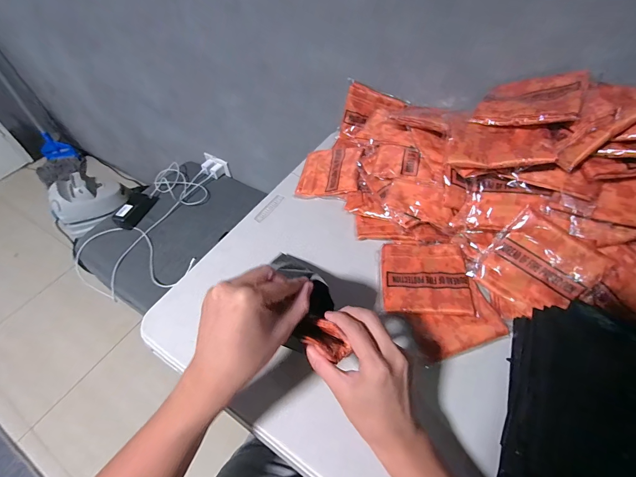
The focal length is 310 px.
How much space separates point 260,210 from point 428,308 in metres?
0.341

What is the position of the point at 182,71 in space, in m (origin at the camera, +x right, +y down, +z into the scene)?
(-0.437, -0.536, 1.009)

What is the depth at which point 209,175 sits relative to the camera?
1.177 m

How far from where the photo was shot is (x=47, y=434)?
1.042m

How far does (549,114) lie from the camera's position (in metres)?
0.404

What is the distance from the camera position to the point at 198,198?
1127mm

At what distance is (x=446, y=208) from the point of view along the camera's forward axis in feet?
1.634

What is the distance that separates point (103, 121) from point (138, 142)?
25.3cm

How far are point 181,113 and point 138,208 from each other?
1.360 feet

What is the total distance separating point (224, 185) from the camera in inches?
44.94

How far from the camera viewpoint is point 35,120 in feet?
6.399

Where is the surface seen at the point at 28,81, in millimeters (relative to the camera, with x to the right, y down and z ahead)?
(-1524, -823, 1647)

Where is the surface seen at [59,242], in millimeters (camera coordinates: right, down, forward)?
(-1231, 20, 1491)

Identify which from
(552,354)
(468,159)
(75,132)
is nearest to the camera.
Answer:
(552,354)

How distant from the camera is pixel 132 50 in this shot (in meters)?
1.088

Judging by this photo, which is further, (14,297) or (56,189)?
(14,297)

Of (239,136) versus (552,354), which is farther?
(239,136)

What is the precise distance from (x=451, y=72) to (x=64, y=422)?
5.032 ft

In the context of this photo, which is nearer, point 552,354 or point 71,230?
point 552,354

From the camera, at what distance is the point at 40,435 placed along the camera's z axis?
1036 millimetres

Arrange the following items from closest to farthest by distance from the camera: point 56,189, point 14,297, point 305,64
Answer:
point 305,64, point 56,189, point 14,297

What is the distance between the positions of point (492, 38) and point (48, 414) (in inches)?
63.16

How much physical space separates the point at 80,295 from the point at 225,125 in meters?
1.065
